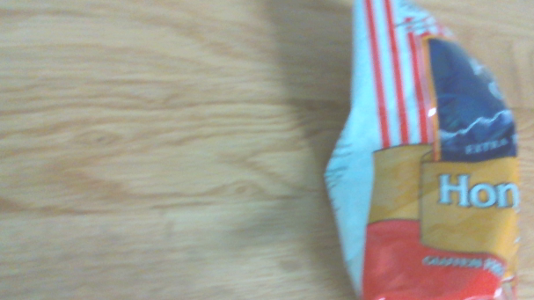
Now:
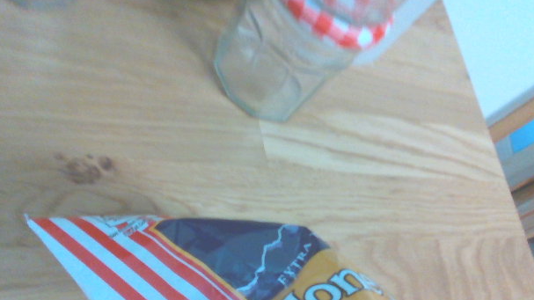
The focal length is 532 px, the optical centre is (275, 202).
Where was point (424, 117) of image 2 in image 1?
out of view
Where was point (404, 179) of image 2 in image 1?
out of view
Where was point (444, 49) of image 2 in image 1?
out of view
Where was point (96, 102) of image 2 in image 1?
out of view
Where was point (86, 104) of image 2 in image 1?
out of view
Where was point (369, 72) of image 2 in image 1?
out of view
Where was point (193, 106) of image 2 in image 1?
out of view
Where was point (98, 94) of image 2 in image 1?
out of view
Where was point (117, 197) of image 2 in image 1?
out of view
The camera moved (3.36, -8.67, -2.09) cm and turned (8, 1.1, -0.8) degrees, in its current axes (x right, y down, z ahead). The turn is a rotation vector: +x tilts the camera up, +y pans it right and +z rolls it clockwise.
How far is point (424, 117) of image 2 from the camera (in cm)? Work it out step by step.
Same point in image 1: out of view, so can't triangulate
Depth ~ 46.8 cm
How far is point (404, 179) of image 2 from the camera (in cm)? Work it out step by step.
Same point in image 1: out of view, so can't triangulate
Depth ~ 42.4 cm
